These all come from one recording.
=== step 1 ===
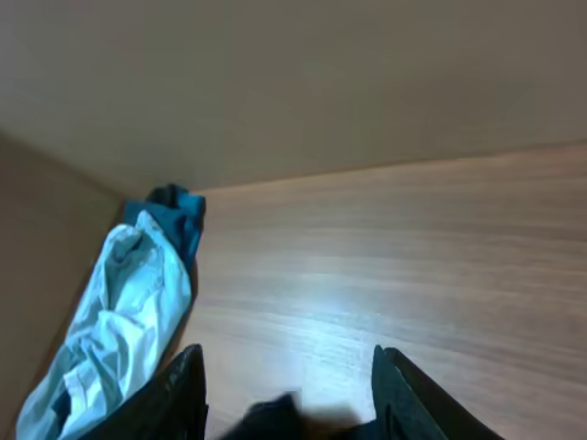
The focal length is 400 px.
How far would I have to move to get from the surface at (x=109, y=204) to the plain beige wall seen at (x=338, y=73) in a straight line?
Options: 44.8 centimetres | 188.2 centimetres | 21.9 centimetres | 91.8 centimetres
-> 91.8 centimetres
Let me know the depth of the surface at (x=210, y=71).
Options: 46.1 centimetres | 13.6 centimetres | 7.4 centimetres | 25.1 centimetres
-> 46.1 centimetres
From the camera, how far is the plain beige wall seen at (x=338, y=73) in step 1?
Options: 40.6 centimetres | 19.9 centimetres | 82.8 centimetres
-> 40.6 centimetres
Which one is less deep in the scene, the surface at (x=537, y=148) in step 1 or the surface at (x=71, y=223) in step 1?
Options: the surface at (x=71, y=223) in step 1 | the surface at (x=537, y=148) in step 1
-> the surface at (x=537, y=148) in step 1
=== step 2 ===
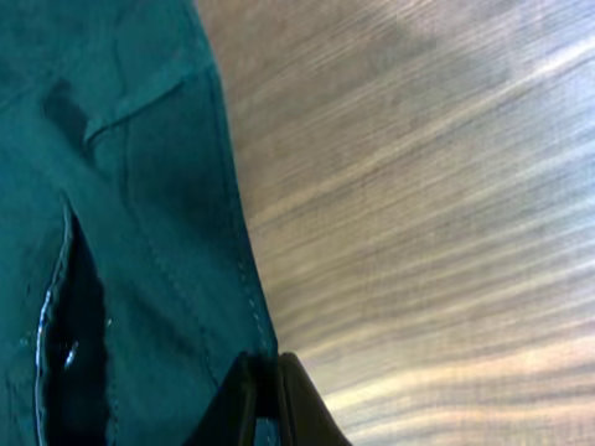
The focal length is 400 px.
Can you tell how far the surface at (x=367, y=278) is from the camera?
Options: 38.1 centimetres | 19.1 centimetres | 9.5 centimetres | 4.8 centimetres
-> 19.1 centimetres
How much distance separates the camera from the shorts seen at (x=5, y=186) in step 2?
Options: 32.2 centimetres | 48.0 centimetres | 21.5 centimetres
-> 21.5 centimetres
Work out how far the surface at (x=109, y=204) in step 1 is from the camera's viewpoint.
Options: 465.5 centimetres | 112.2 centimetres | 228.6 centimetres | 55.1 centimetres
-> 112.2 centimetres
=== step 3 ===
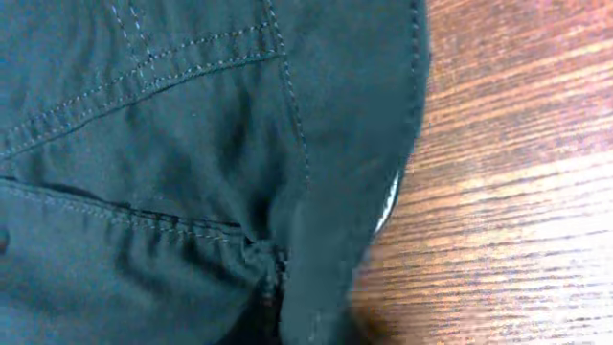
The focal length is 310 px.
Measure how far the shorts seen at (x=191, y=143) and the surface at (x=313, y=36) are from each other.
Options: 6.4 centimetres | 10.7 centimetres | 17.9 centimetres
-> 6.4 centimetres
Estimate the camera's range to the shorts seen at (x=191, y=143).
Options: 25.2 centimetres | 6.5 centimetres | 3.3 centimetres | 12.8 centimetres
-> 12.8 centimetres
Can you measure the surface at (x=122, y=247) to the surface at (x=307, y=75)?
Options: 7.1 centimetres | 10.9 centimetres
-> 10.9 centimetres
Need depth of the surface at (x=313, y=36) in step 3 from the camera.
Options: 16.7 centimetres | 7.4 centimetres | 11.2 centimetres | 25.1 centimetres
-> 11.2 centimetres
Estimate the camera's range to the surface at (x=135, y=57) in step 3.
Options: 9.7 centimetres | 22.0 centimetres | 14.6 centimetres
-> 14.6 centimetres
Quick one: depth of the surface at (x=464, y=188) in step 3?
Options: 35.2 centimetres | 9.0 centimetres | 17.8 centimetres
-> 9.0 centimetres
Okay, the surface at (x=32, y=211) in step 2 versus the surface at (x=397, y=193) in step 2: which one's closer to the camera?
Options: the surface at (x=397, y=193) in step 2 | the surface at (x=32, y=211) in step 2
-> the surface at (x=397, y=193) in step 2
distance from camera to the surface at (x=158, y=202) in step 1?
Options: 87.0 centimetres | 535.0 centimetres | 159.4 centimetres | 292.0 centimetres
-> 87.0 centimetres
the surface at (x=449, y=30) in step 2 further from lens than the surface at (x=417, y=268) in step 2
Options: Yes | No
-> No
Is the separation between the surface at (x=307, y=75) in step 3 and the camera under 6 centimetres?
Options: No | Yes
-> No
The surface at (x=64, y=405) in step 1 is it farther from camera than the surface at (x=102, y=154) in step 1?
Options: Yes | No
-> No
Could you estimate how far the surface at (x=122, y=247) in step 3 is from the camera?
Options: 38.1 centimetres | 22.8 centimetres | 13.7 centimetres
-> 13.7 centimetres
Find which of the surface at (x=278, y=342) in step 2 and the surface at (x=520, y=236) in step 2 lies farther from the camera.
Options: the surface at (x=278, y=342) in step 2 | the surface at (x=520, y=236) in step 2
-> the surface at (x=278, y=342) in step 2
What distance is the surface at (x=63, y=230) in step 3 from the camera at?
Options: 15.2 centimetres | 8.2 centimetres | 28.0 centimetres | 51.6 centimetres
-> 15.2 centimetres
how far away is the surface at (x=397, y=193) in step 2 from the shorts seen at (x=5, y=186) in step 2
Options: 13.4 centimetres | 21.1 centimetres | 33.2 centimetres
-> 21.1 centimetres
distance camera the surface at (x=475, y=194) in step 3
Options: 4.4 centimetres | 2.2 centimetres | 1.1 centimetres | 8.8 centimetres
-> 8.8 centimetres
